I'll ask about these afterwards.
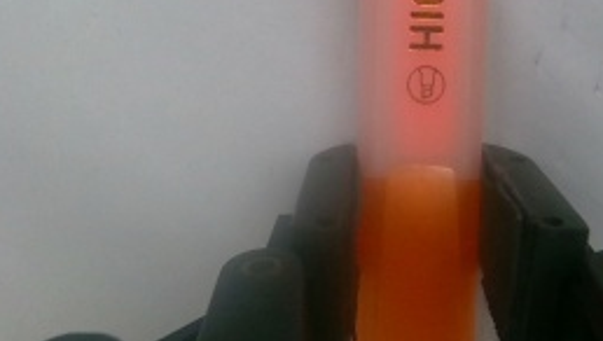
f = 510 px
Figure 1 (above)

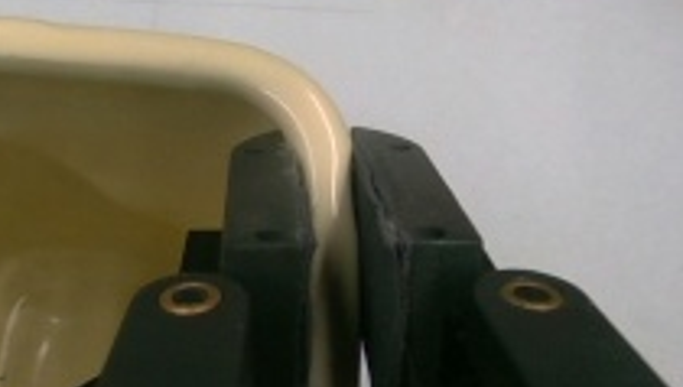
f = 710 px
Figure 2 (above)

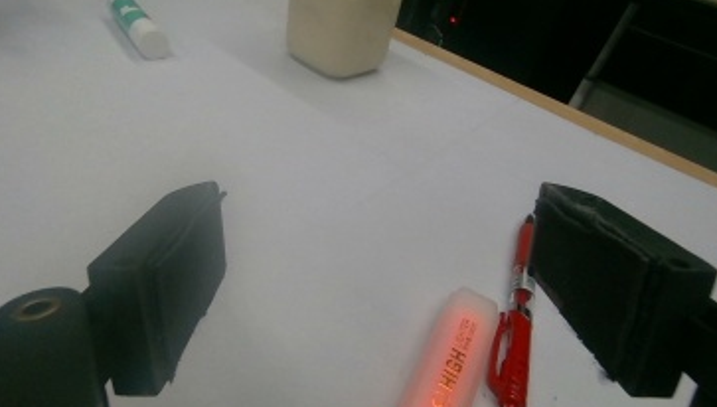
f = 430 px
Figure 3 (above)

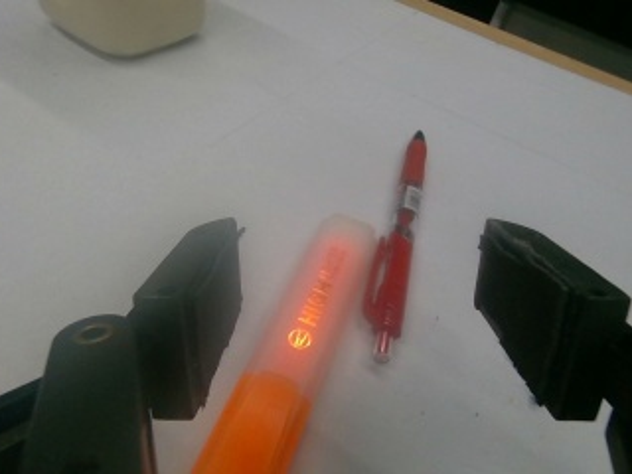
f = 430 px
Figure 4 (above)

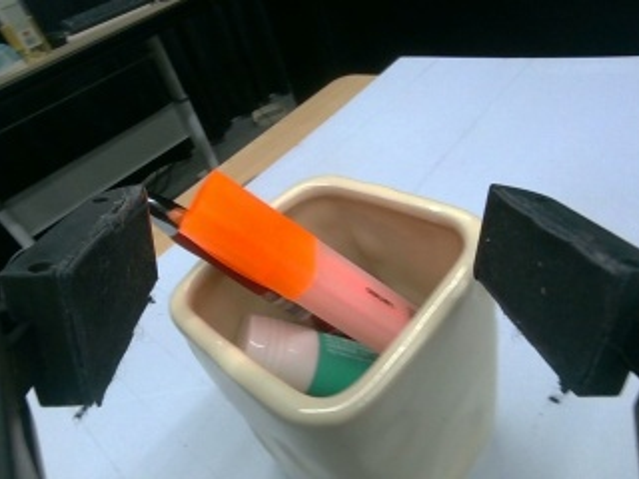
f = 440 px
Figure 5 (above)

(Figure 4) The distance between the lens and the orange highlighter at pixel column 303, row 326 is 143 mm.
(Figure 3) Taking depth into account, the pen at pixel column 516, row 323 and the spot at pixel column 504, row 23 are 1786 mm apart.
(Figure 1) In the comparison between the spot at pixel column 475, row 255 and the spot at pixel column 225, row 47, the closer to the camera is the spot at pixel column 475, row 255.
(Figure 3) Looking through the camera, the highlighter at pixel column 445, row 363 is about 176 mm away.
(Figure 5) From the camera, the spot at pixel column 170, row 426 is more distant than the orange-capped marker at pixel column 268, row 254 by 99 mm.
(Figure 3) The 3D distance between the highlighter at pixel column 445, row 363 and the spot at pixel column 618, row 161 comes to 302 mm.
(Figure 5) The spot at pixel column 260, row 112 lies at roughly 2321 mm from the camera.
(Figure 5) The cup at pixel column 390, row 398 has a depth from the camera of 97 mm.
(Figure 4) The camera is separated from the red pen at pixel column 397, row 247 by 180 mm.
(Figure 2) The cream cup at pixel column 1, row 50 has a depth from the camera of 93 mm.
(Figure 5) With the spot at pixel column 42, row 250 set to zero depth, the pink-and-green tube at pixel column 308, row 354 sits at 75 mm.
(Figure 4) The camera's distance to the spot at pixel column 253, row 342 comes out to 153 mm.
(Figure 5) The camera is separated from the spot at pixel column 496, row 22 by 864 mm.
